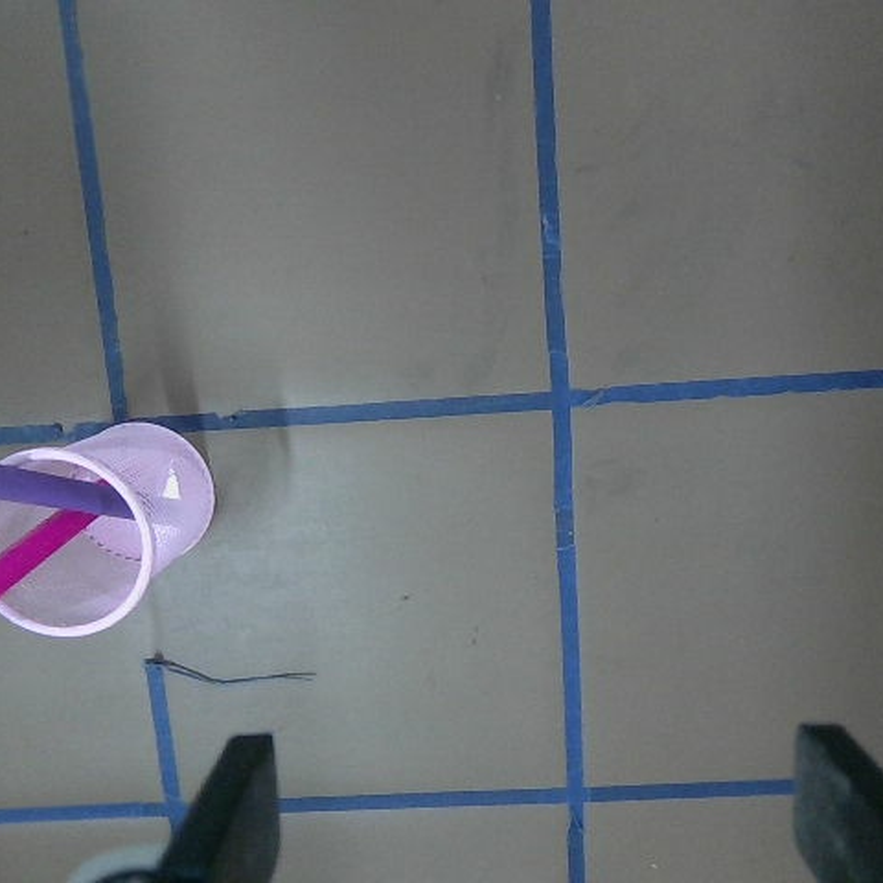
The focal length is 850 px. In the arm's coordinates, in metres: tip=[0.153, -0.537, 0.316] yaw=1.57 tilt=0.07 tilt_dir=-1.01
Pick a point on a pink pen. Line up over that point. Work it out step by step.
Pink pen: pixel (65, 525)
Where the gripper would land: (522, 471)
Gap right in the picture: about -0.225 m
Gap up in the picture: about -0.012 m
Picture right, in the arm's axes = (cos(yaw), sin(yaw)) = (cos(1.57), sin(1.57)) = (0.001, 1.000)
Picture up, in the arm's axes = (-sin(yaw), cos(yaw)) = (-1.000, 0.001)
Move = gap right * picture right + gap up * picture up = -0.225 * (0.001, 1.000) + (-0.012) * (-1.000, 0.001) = (0.012, -0.225) m
Goal = tip + move = (0.153, -0.537) + (0.012, -0.225) = (0.165, -0.762) m
Distance to move = sqrt(0.012^2 + (-0.225)^2) = 0.225 m
Lined up before moving (within 0.02 m)? 0.225 >= 0.02, so no
